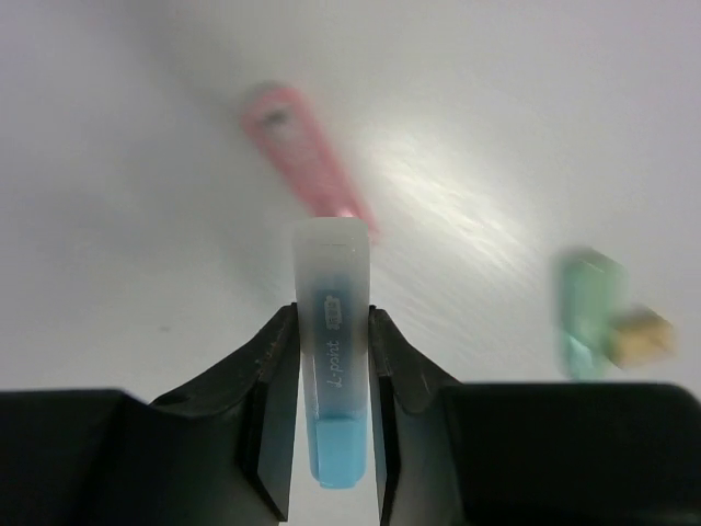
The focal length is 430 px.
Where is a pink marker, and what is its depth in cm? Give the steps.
Position in the image: (278, 121)
Edges: (287, 180), (331, 151)
Apparent span = √((331 - 287)² + (180 - 151)²) = 53 px
Actual span ≈ 2.4 cm
Depth = focal length × actual span / apparent span = 430 × 2.4 / 53 = 19.5 cm
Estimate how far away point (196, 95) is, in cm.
19.0
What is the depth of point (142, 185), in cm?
20.2
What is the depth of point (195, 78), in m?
0.187
